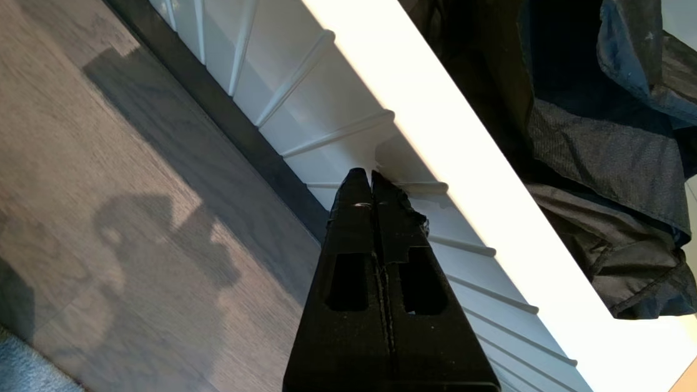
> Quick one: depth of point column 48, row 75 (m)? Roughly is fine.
0.41 m.
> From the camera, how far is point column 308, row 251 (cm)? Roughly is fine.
50 cm.
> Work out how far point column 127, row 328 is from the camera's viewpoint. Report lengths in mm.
436 mm.
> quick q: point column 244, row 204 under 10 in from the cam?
No.
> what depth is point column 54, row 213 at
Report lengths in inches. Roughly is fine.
16 in.
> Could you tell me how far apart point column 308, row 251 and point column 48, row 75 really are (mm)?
341 mm.
